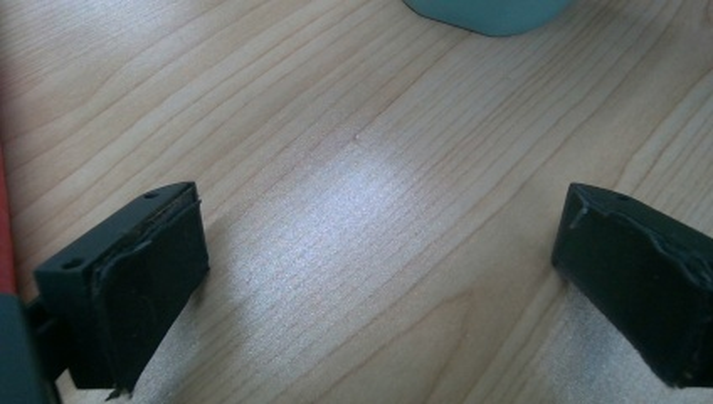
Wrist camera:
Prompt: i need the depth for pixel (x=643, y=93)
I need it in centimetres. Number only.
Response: 12

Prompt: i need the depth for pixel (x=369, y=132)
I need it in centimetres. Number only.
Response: 11

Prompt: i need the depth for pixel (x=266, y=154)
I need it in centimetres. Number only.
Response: 11

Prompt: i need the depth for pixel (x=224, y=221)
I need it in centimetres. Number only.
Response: 10

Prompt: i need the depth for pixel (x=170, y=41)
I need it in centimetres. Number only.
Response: 13

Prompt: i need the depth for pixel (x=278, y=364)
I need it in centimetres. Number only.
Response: 9

